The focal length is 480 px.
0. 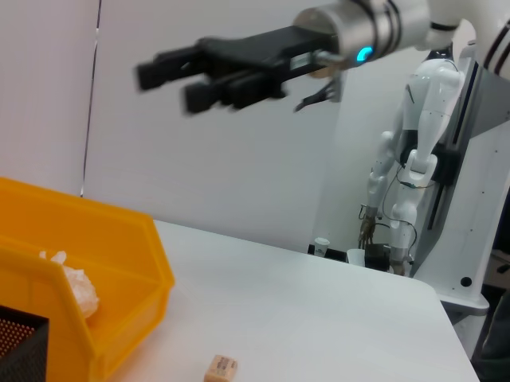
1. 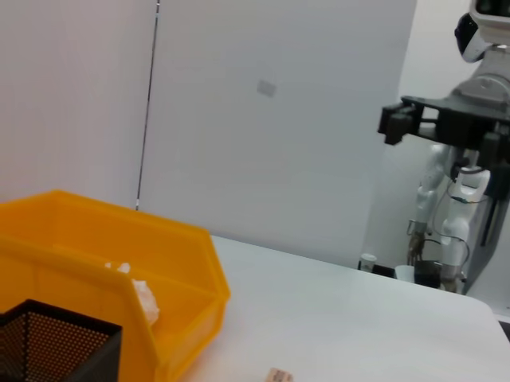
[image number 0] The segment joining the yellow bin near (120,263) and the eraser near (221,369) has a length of 14 centimetres.
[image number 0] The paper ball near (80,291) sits 45 centimetres from the camera.
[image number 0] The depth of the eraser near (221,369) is 43 centimetres.
